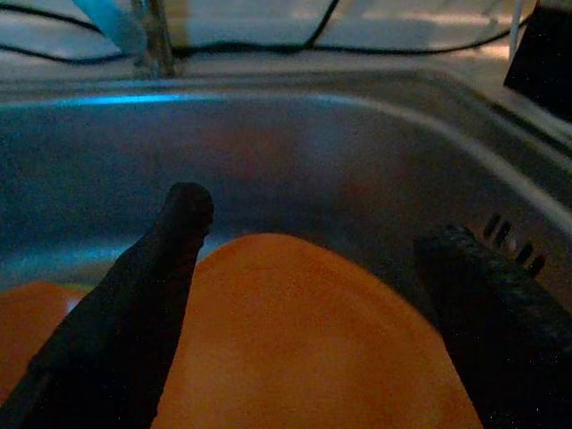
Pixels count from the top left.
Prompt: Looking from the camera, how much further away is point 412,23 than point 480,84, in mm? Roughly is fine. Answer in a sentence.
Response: I'd say 74 mm.

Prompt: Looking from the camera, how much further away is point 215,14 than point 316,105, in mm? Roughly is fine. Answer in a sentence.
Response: I'd say 47 mm.

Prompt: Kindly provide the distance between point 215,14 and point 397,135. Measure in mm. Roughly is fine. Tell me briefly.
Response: Roughly 216 mm.

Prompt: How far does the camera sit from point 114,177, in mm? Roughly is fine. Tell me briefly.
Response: Around 316 mm.

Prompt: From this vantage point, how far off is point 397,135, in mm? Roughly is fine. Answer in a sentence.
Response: Its depth is about 281 mm.

